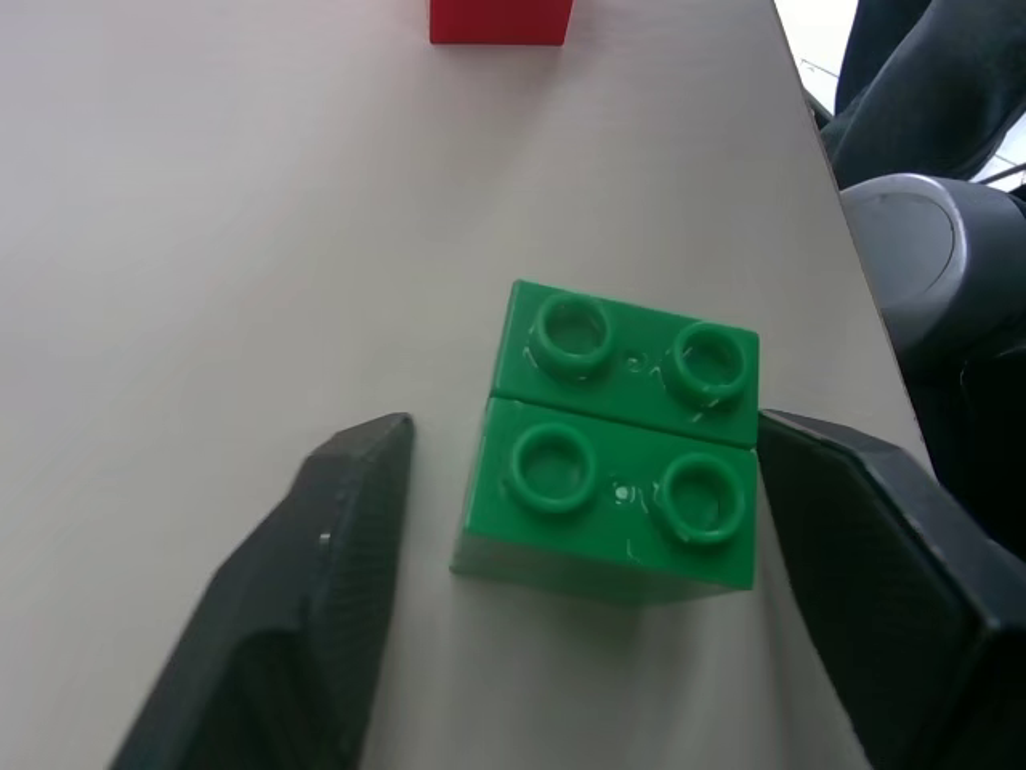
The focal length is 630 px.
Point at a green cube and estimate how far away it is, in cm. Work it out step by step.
Location: (618, 469)
Edge pixels: (472, 483), (754, 542)
Apparent size = √((754 − 472)² + (542 − 483)²) = 288 px
True size ≈ 3.4 cm
Distance from the camera = focal length × true size / apparent size = 630 × 3.4 / 288 = 7.4 cm
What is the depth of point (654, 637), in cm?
9.4
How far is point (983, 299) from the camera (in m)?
0.26
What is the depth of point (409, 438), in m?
0.10
